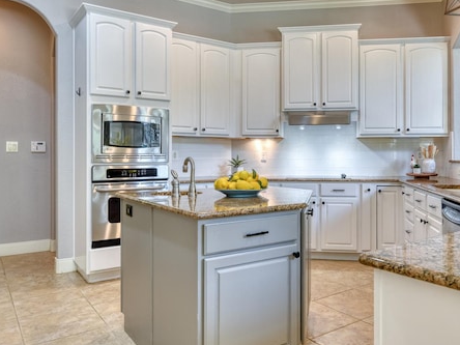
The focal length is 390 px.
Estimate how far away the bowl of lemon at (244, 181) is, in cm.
227.3
